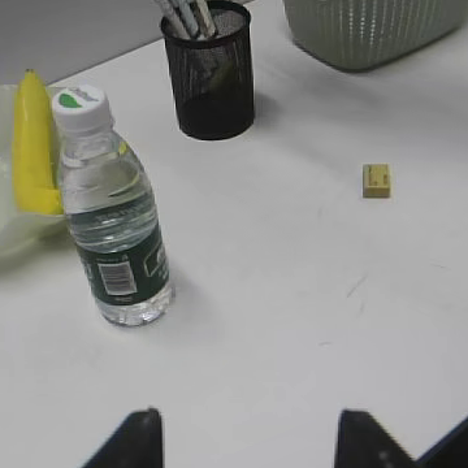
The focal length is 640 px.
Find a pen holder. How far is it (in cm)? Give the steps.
Position in the image: (211, 70)
Edges: (171, 72), (251, 68)
Size in pixels = √((251 - 171)² + (72 - 68)²) = 80 px
True size ≈ 7.4 cm
Distance = focal length · true size / size in pixels = 640 · 7.4 / 80 = 59.2 cm
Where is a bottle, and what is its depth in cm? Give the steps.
Position in the image: (109, 207)
Edges: (67, 215), (152, 194)
Size in pixels = √((152 - 67)² + (215 - 194)²) = 88 px
True size ≈ 5.5 cm
Distance = focal length · true size / size in pixels = 640 · 5.5 / 88 = 40.0 cm
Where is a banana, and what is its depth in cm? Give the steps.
Position in the image: (34, 187)
Edges: (13, 145), (53, 141)
Size in pixels = √((53 - 13)² + (145 - 141)²) = 40 px
True size ≈ 3.4 cm
Distance = focal length · true size / size in pixels = 640 · 3.4 / 40 = 54.4 cm
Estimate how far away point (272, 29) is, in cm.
76.9
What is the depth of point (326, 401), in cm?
41.0
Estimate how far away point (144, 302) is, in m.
0.45
